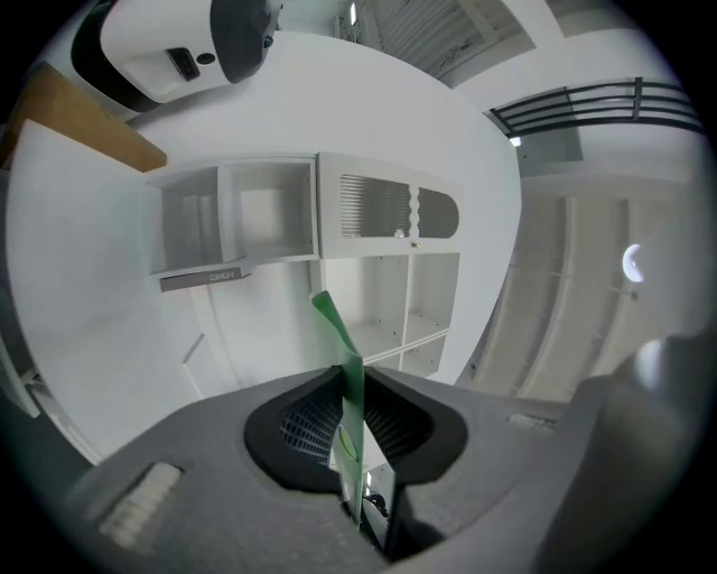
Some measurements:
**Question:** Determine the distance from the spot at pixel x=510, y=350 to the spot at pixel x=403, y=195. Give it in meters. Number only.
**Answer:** 5.745

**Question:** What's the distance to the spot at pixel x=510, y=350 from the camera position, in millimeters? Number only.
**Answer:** 3721

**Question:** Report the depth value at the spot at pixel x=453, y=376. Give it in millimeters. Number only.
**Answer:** 1595

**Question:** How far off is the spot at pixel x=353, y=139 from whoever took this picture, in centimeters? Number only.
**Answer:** 62.3

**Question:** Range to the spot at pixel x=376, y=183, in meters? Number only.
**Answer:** 0.484

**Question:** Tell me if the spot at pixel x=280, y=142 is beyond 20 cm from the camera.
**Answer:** yes

